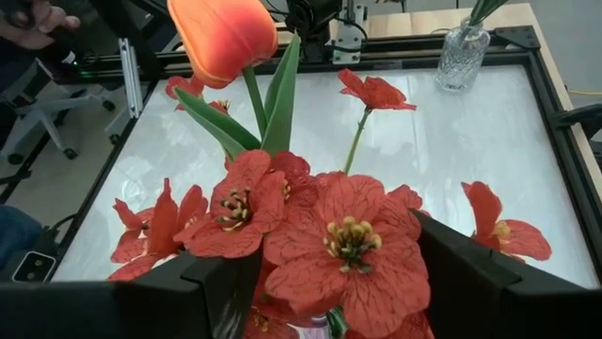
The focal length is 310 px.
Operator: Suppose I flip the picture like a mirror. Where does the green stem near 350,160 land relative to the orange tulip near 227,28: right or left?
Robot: left
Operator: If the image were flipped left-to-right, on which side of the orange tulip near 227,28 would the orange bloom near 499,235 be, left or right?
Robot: left
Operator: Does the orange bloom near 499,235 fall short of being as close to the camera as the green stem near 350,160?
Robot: no
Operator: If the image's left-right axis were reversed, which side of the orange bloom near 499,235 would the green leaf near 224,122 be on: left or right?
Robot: right
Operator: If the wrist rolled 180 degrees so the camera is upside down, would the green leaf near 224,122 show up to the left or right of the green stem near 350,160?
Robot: right
